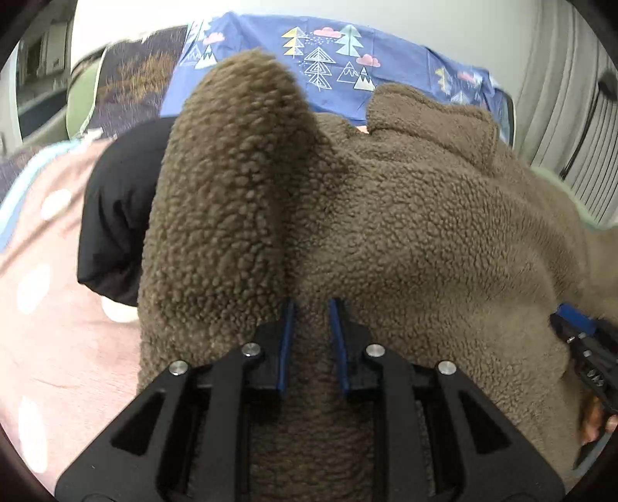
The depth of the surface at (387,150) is 14.4 cm.
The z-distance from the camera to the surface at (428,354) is 9.9 cm.
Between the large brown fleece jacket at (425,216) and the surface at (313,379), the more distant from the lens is the large brown fleece jacket at (425,216).
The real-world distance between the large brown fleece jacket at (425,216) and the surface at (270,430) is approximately 12.4 cm.
